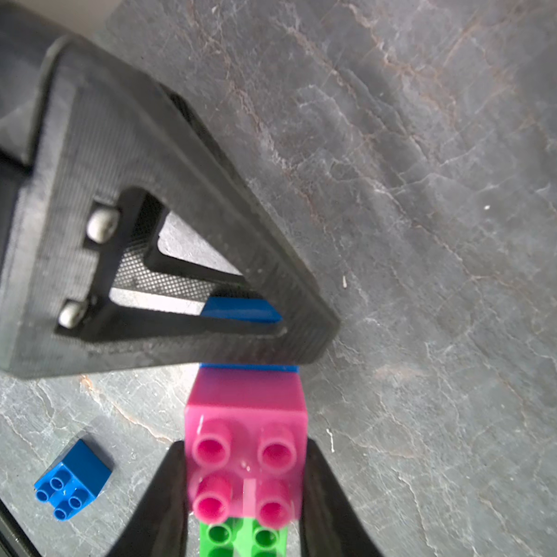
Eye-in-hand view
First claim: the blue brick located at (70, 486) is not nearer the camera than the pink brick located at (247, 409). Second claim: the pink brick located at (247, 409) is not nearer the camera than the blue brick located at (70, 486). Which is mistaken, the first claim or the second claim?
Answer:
the second claim
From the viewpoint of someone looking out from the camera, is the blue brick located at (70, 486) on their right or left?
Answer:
left
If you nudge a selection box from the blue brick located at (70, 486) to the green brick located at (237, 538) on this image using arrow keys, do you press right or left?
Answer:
right
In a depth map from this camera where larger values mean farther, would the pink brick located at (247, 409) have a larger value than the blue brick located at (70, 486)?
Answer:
no
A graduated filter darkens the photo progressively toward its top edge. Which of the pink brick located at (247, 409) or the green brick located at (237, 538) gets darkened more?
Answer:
the pink brick
